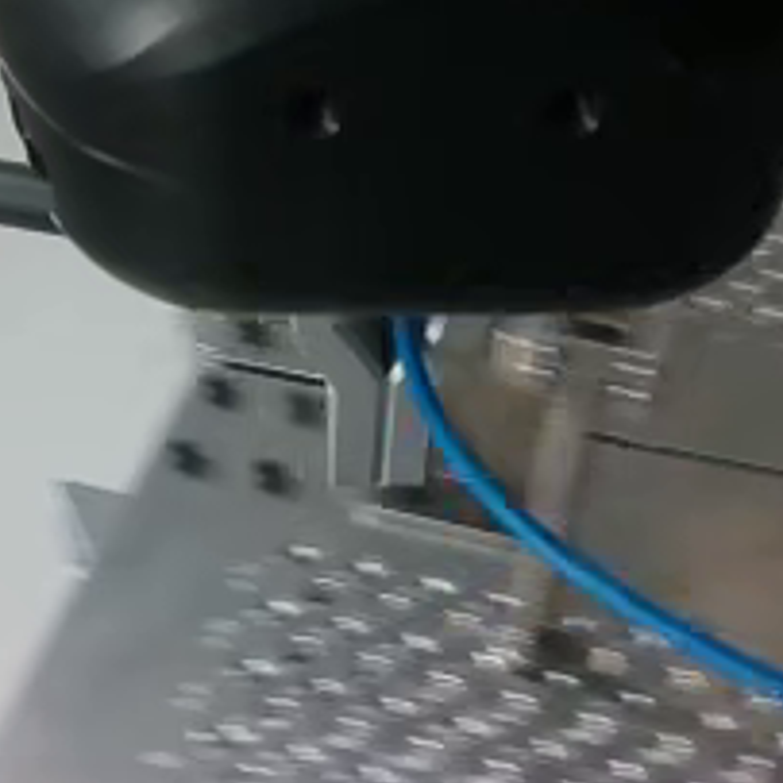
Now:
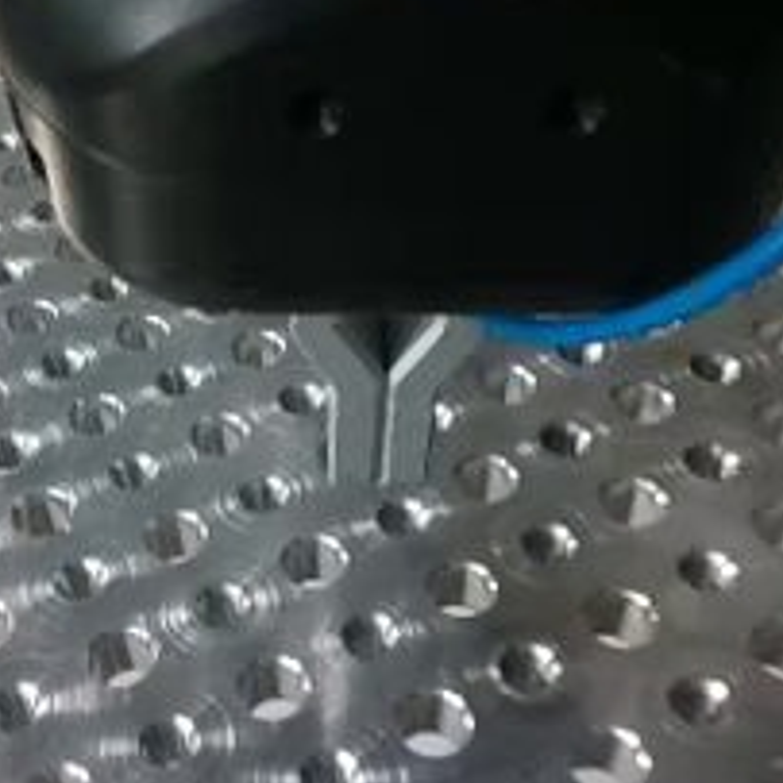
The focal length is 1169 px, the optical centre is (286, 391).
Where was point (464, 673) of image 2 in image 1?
out of view
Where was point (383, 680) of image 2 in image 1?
out of view
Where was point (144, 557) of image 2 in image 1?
out of view
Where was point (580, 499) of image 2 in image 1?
out of view
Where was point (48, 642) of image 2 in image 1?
out of view
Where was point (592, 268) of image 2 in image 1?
on the gripper
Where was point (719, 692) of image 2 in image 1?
out of view
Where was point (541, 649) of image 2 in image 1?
out of view
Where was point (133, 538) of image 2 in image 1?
out of view
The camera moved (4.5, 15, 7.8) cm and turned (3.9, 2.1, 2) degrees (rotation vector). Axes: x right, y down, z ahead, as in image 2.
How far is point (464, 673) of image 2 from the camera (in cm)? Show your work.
In image 1: out of view, so can't triangulate
Depth by eye ~ 13.9 cm
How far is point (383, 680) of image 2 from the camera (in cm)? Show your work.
In image 1: out of view, so can't triangulate
Depth by eye ~ 13.9 cm
